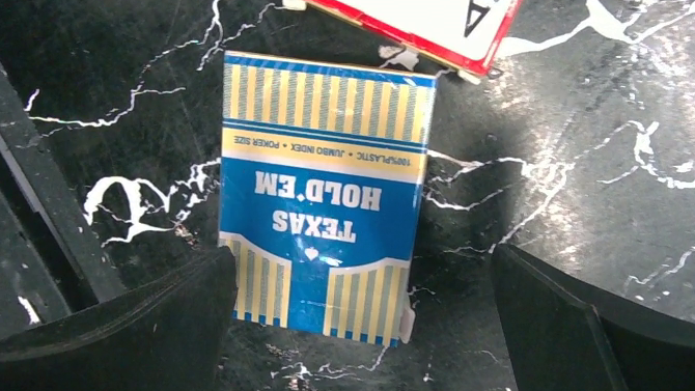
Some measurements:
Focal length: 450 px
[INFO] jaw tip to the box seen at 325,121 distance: 1.7 inches.
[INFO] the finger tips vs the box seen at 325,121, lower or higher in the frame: Lower.
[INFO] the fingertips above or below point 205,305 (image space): Above.
